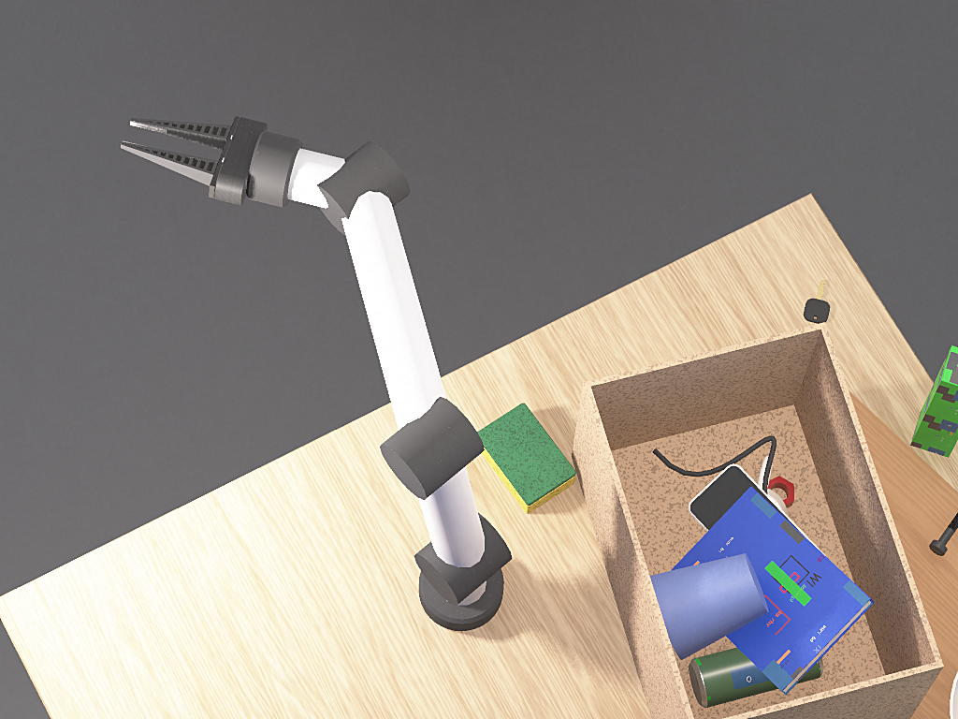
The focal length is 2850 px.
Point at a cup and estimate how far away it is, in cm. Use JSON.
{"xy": [708, 601], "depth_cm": 284.6}
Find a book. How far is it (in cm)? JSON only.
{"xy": [788, 589], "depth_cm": 289.4}
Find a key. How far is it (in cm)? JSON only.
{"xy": [817, 307], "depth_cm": 318.7}
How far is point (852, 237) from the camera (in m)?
4.177
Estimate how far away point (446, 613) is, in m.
3.010
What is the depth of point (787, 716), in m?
2.825
